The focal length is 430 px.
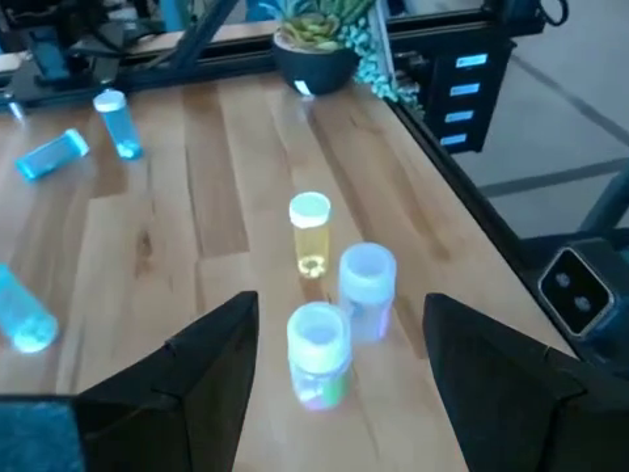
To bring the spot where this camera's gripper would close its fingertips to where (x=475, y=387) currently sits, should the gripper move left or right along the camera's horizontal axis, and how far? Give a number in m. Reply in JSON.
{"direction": "right", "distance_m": 0.022}

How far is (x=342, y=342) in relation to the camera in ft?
0.67

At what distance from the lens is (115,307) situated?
0.29 meters

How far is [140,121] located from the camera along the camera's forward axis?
0.47 metres

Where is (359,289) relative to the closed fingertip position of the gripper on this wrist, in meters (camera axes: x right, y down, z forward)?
(0.015, 0.009, 0.123)

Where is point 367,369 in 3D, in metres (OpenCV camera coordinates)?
(0.032, 0.080, 0.256)

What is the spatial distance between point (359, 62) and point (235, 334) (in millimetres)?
457

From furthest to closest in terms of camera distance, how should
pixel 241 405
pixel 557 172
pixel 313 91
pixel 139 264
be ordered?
pixel 557 172 → pixel 313 91 → pixel 139 264 → pixel 241 405

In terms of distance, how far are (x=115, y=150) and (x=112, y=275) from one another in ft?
0.57

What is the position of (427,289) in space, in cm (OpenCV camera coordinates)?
(7.9, 3.7, 29.7)

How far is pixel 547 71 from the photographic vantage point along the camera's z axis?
2.35 metres

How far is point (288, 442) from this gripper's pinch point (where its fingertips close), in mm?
150

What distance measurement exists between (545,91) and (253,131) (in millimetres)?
2253

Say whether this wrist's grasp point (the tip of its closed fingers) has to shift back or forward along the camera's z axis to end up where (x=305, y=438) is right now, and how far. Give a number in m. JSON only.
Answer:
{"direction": "forward", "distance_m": 0.119}

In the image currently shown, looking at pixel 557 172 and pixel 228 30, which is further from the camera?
pixel 557 172

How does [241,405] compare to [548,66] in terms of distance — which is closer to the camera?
[241,405]

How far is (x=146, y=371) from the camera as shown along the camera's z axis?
64mm

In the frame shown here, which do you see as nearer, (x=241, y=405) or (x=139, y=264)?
(x=241, y=405)

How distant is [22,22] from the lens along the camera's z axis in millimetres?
447

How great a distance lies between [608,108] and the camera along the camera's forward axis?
81.40 inches

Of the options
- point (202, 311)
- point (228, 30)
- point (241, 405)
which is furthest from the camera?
point (228, 30)

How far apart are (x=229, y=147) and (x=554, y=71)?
252.2 centimetres

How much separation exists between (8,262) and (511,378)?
37.4 cm

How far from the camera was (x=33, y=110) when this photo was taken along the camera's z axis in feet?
1.62

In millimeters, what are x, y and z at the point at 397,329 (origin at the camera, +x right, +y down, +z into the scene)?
(54, 61, 274)

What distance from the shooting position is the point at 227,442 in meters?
0.08

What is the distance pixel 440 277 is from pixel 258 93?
0.32 metres
